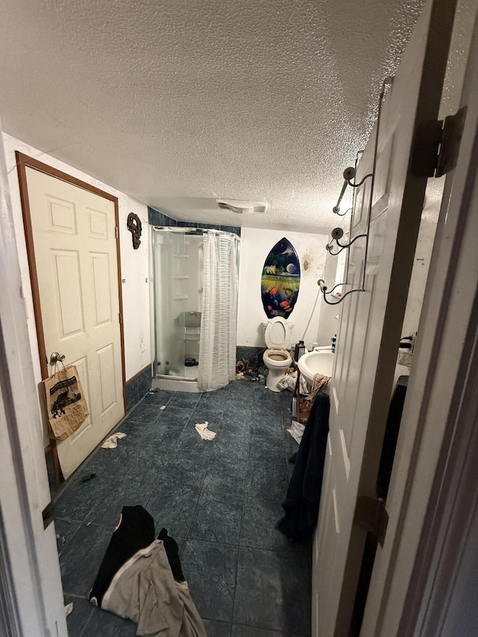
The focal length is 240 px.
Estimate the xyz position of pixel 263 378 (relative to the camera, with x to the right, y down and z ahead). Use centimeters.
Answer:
(34, 85, 347)

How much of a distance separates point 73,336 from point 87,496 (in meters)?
1.09

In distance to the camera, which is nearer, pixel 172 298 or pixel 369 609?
pixel 369 609

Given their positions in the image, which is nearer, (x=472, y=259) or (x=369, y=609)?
(x=472, y=259)

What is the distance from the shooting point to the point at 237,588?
1.21 m

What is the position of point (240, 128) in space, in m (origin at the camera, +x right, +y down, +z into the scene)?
(0.01, -0.83, 1.07)

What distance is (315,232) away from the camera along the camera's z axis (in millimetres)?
3379

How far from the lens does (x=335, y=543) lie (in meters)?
0.76

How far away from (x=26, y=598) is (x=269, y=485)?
60.1 inches

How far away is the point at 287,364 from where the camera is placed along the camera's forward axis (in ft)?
10.2

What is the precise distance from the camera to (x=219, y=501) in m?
1.65

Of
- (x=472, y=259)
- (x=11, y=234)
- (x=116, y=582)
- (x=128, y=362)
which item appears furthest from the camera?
(x=128, y=362)

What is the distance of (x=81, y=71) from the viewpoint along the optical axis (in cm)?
78

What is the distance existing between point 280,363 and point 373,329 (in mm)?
2597

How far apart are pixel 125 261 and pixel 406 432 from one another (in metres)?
2.46

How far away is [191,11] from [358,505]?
123 centimetres

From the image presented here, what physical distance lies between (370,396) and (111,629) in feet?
5.00

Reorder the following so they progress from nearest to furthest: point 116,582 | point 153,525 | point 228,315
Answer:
point 116,582 → point 153,525 → point 228,315

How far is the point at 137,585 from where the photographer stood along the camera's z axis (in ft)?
3.76

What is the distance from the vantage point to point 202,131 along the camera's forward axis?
43.7 inches

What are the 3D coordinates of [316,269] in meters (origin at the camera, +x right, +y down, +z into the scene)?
(1.11, -0.71, 3.50)

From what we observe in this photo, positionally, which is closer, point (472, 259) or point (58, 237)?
point (472, 259)

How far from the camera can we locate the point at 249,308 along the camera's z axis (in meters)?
3.68
